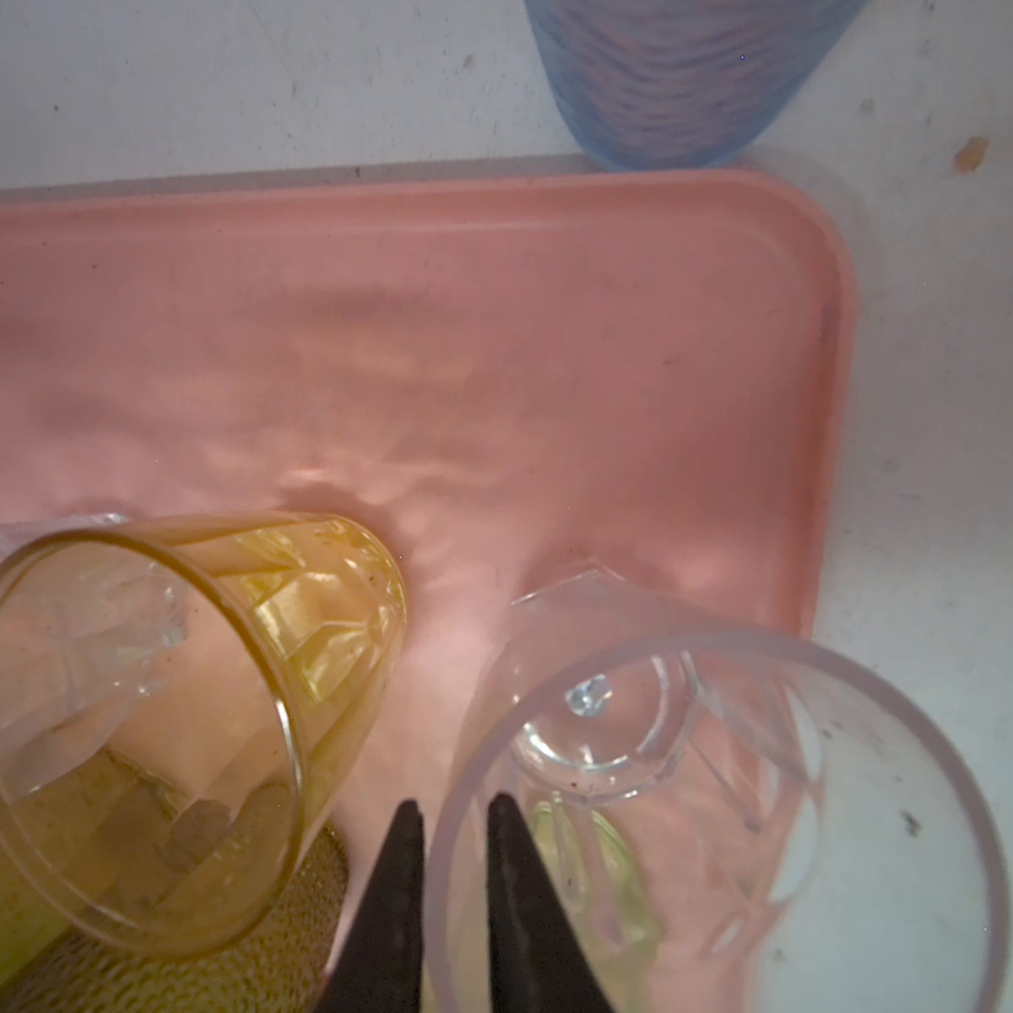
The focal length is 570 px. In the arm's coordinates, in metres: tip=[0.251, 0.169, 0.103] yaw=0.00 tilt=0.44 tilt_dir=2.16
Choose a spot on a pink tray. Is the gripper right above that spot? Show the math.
Pink tray: at (533, 371)
Going straight down, the gripper lands at: (455, 829)
Gap right in the image ≈ 0.001 m
Gap up in the image ≈ 0.080 m
Image right, in the arm's axes = (cos(yaw), sin(yaw)) = (cos(0.00), sin(0.00)) = (1.000, 0.000)
Image up, in the arm's axes = (-sin(yaw), cos(yaw)) = (0.000, 1.000)
Move = gap right * image right + gap up * image up = 0.001 * (1.000, 0.000) + 0.080 * (0.000, 1.000) = (0.001, 0.080) m
New position = tip + move = (0.251, 0.169) + (0.001, 0.080) = (0.252, 0.249) m
Length of the move = sqrt(0.001^2 + 0.080^2) = 0.080 m
Lined up (within 0.02 m)? 0.080 >= 0.02, so no
